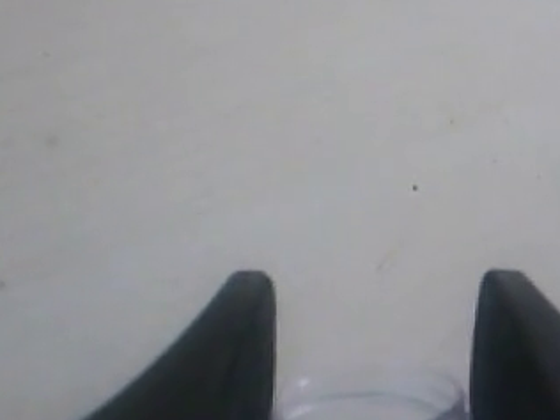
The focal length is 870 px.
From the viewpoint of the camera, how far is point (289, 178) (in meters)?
0.210

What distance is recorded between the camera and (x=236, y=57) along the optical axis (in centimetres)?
20.5

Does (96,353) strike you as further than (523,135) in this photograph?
No

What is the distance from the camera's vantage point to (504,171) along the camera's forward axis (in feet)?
0.757

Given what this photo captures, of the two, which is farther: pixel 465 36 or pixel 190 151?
pixel 465 36

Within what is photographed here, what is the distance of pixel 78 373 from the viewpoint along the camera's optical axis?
195mm

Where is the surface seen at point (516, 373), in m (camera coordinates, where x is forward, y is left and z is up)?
(0.104, -0.028, -0.020)

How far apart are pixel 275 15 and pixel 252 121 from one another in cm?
2.6

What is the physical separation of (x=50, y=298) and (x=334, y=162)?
7.1 centimetres

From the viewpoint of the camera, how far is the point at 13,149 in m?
0.189

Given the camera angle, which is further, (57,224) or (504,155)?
(504,155)

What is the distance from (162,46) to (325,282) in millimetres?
67

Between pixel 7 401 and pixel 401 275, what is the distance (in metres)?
0.093

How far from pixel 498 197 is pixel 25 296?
0.119 meters

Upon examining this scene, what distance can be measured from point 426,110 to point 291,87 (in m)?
0.037

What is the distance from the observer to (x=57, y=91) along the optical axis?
7.56 inches

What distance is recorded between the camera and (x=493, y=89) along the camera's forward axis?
0.229 m

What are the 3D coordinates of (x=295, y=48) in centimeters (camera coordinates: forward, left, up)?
(21.0, -0.4, 3.9)

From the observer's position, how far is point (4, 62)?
188 mm

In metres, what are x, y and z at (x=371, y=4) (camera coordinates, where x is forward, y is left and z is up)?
(0.216, -0.023, 0.052)

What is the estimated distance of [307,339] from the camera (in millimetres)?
212
